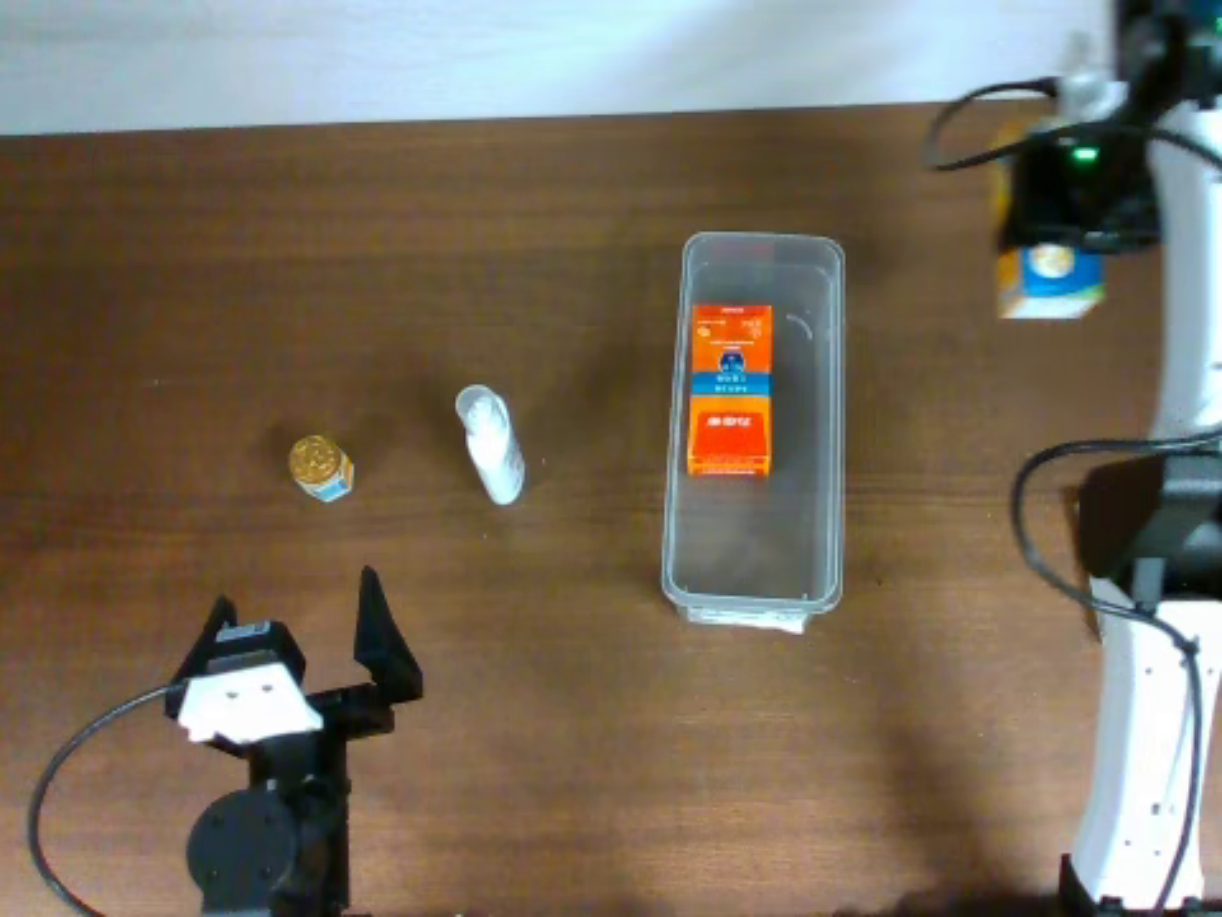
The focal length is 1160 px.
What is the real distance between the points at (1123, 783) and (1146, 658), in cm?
8.0
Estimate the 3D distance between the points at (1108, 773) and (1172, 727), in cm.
5.6
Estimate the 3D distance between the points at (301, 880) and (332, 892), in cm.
4.9
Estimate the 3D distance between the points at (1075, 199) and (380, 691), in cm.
54.6
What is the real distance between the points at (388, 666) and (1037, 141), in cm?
53.5
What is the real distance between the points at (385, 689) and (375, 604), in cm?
5.6
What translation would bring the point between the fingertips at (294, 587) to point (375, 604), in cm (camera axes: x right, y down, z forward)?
5.6, 1.1, -0.9
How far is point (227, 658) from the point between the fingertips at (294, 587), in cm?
6.3
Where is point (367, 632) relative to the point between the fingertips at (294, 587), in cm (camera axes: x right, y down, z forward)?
6.3, 2.2, -5.4
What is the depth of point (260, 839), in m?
0.597
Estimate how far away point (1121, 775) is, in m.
0.669
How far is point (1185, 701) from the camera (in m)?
0.645
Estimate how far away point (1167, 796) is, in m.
0.659
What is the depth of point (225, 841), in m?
0.597
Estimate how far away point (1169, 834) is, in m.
0.665
